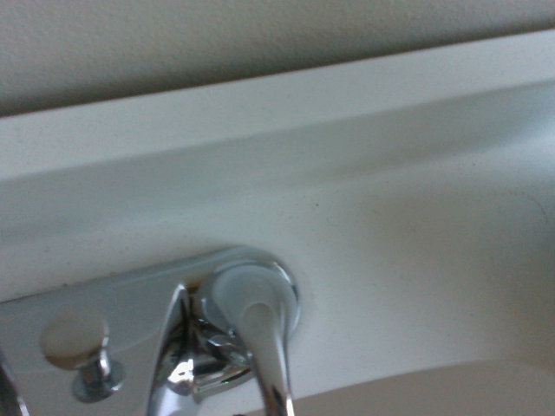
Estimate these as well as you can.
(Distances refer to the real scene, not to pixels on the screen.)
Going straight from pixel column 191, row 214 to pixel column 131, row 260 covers 0.031 meters.
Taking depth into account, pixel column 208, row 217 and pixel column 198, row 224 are 0.005 meters apart.
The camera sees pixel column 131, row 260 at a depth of 0.218 meters.
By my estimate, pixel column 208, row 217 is 0.226 meters from the camera.
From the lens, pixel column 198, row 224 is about 0.225 meters away.
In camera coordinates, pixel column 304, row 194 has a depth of 0.235 meters.
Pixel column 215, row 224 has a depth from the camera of 0.226 meters.
